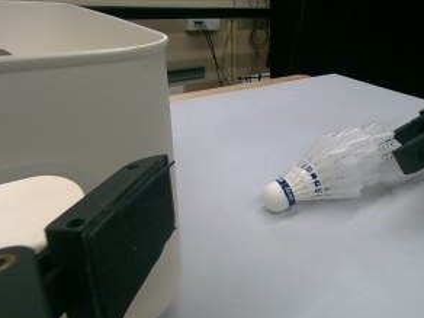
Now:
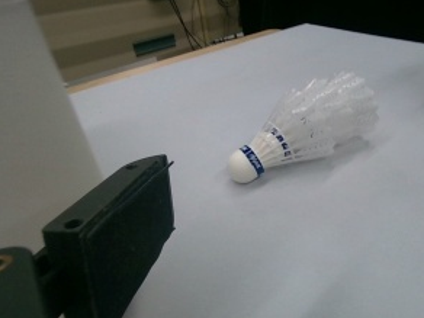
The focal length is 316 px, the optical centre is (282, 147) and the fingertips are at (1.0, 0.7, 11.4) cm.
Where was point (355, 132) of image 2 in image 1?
[380, 179]
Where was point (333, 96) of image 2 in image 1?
[364, 144]
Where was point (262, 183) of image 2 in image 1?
[292, 214]
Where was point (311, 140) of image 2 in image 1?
[341, 181]
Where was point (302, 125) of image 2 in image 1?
[335, 166]
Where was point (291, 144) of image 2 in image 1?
[322, 182]
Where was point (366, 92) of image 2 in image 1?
[394, 144]
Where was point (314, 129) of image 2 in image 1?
[345, 172]
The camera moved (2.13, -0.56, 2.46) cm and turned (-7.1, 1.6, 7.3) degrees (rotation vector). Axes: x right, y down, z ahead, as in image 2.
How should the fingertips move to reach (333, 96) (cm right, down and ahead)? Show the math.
Same point in image 1: (364, 144)
Lens distortion: small
Corrected for the turn = (364, 144) rotated by (7.1, -1.6, -7.3) degrees = (352, 95)
Shift in x = 352 - 333 = 19 px
Pixels from centre = 352 - 282 = 70 px
Depth = (focal length * move right - pixels from centre * move ahead) / shift = (316 * 2.13 - 70 * 2.46) / 19 = (673.08 - 172.2) / 19 = 500.88 / 19 = 26.4 cm
Right of the camera = (x - centre x) * depth / focal length = (333 - 282) * 26.4 / 316 = 4.3 cm
Down from the camera = (y - centre y) * depth / focal length = (96 - 147) * 26.4 / 316 = -4.3 cm
From the fingertips = (right, down, depth) - fingertips = (4.3, -4.3, 26.4) - (1.0, 0.7, 11.4) = (3.3, -5.0, 15.0) cm
Between the fingers? no
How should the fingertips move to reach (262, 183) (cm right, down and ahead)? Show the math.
Same point in image 1: (292, 214)
Lens distortion: small
Corrected for the turn = (292, 214) rotated by (7.1, -1.6, -7.3) degrees = (289, 173)
Shift in x = 289 - 262 = 27 px
Pixels from centre = 289 - 282 = 7 px
Depth = (focal length * move right - pixels from centre * move ahead) / shift = (316 * 2.13 - 7 * 2.46) / 27 = (673.08 - 17.22) / 27 = 655.86 / 27 = 24.3 cm
Right of the camera = (x - centre x) * depth / focal length = (262 - 282) * 24.3 / 316 = -1.5 cm
Down from the camera = (y - centre y) * depth / focal length = (183 - 147) * 24.3 / 316 = 2.8 cm
From the fingertips = (right, down, depth) - fingertips = (-1.5, 2.8, 24.3) - (1.0, 0.7, 11.4) = (-2.5, 2.1, 12.9) cm
Between the fingers? no
